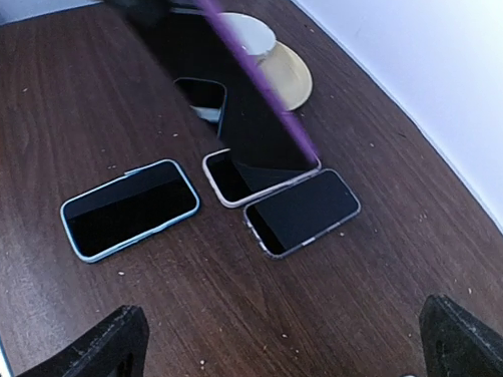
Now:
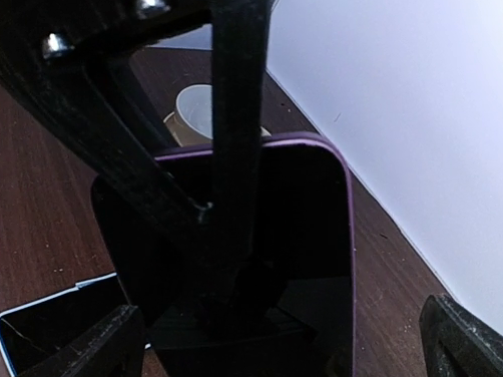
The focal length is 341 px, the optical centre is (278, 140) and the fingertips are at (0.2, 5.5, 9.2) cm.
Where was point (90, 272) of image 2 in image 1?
[136, 164]
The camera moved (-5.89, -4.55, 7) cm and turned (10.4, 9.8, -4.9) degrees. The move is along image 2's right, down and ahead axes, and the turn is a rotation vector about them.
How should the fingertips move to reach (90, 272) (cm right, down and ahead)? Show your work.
Same point in image 1: (136, 164)
Lens distortion: too large to triangulate
Estimated depth: about 27.5 cm
Right of the camera: about -18.0 cm
Down from the camera: about 12.6 cm
From the fingertips = (right, down, depth) - fingertips = (-18.0, 12.6, 27.5) - (0.2, 5.5, 9.2) = (-18.2, 7.1, 18.3) cm
Would closing now pinch that exact spot? no
